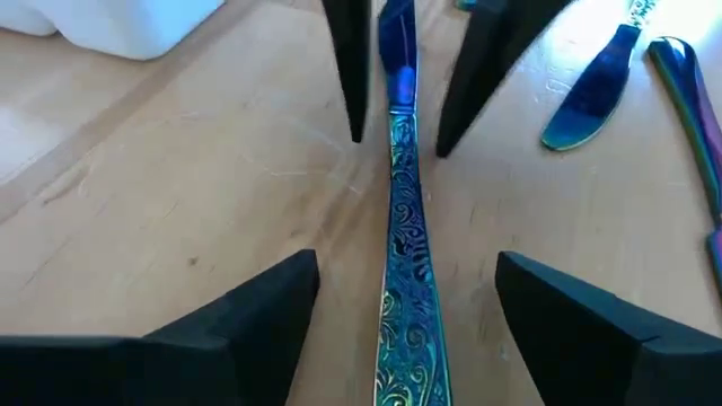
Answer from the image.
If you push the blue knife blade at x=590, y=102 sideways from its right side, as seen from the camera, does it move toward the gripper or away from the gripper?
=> toward the gripper
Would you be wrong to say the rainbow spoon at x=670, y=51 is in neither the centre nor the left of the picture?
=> no
